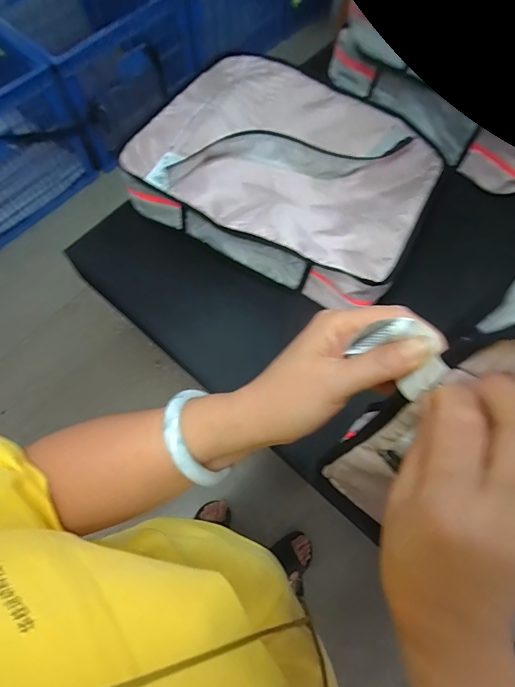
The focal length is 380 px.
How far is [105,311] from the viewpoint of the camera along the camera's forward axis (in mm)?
1499

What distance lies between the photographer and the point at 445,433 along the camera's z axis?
0.17m

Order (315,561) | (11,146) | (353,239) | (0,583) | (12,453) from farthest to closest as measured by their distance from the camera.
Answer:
(11,146) → (315,561) → (353,239) → (12,453) → (0,583)

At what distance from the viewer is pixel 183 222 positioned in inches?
27.53

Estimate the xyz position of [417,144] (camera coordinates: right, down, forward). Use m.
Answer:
(0.283, -0.353, 0.675)

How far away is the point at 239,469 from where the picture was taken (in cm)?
129.7

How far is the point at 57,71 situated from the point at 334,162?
47.35 inches

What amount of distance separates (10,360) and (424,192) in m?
1.43

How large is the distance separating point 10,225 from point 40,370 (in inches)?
26.07

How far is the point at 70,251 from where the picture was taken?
0.71m

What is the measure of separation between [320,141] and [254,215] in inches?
8.22

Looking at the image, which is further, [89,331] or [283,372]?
[89,331]

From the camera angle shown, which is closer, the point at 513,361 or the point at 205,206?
the point at 513,361

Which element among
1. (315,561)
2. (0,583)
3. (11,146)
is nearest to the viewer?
(0,583)

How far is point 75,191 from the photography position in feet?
5.87

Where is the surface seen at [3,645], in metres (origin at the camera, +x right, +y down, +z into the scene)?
(-0.106, 0.126, 0.159)

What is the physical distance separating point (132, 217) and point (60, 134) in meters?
1.06

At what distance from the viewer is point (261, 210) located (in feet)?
2.01

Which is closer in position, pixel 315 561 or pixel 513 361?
pixel 513 361

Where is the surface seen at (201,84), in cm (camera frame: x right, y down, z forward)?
(-10.1, -47.0, 69.3)

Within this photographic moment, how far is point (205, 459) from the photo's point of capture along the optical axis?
267 millimetres

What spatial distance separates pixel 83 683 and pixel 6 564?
0.234ft

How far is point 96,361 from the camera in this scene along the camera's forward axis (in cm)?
146.2
